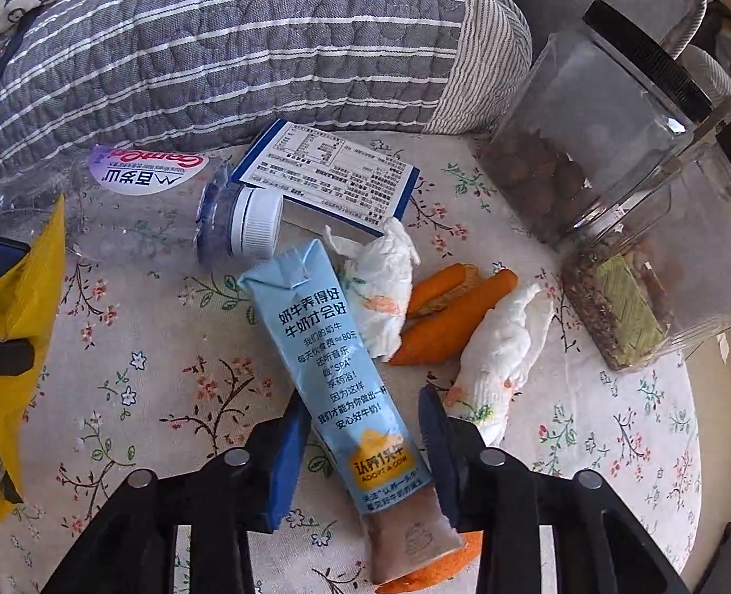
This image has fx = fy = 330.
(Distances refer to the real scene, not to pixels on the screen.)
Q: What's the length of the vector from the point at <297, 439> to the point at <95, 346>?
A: 12.5 cm
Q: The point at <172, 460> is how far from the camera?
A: 11.8 cm
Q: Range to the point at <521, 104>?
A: 16.9 cm
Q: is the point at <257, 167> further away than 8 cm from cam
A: Yes
